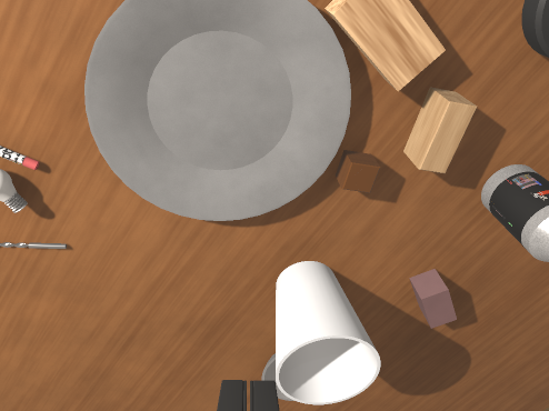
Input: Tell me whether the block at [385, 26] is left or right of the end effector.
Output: Right
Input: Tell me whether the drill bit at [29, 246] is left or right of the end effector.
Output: Left
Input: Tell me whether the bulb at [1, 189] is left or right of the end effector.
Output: Left
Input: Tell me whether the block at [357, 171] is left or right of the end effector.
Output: Right
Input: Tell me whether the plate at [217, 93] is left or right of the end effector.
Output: Left
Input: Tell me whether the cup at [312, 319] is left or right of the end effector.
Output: Right
